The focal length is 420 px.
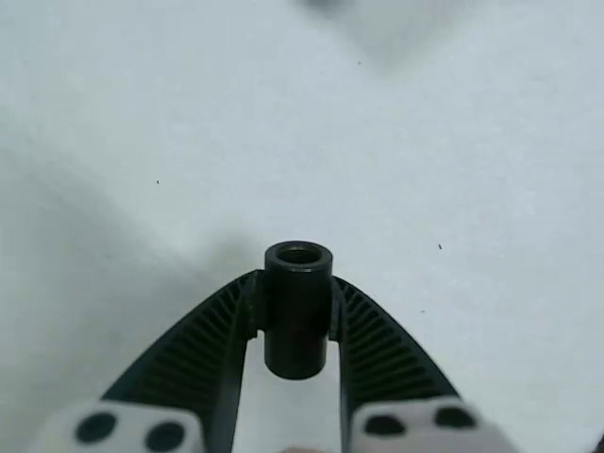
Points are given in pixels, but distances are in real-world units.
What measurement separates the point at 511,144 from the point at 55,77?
17.5 cm

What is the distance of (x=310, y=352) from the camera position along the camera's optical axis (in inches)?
5.25

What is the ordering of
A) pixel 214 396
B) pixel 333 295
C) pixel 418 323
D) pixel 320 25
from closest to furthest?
pixel 214 396 < pixel 333 295 < pixel 320 25 < pixel 418 323

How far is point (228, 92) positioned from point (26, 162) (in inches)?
3.30

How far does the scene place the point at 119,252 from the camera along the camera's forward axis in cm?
17.4

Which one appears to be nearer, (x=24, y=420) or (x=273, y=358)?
(x=273, y=358)

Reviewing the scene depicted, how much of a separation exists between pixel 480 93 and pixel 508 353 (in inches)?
4.21

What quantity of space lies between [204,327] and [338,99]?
0.098 metres

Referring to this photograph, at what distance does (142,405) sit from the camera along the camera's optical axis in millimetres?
80

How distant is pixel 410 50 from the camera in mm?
158

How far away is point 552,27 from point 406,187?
0.256 ft

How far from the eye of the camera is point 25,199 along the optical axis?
169 millimetres

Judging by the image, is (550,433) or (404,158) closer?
(404,158)

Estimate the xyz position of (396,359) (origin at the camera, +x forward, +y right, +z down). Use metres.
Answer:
(0.095, 0.019, 0.029)

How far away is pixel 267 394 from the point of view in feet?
0.607

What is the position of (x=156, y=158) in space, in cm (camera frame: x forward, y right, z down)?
(16.5, -6.0, -2.7)

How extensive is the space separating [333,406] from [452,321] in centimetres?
6.3

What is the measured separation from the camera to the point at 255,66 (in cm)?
15.8

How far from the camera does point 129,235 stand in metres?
0.172

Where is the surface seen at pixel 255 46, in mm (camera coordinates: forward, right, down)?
(157, -20, -66)

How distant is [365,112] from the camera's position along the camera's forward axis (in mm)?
162

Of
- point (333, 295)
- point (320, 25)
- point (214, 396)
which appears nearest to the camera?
point (214, 396)

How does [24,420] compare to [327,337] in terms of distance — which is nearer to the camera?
[327,337]
